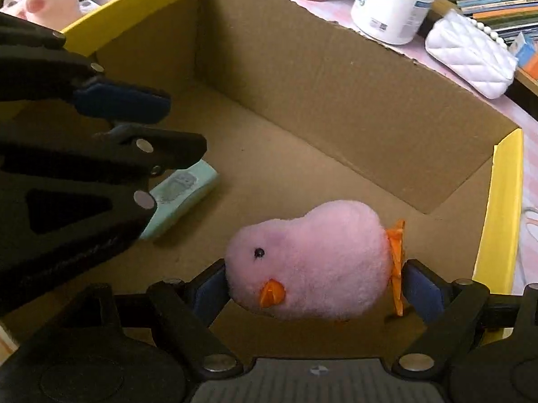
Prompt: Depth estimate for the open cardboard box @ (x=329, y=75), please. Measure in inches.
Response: 8

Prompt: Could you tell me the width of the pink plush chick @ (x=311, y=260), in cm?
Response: 4

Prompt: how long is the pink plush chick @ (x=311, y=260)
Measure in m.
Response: 0.06

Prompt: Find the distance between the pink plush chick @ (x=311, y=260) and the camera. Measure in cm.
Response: 12

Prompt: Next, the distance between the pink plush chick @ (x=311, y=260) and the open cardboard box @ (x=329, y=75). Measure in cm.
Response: 14

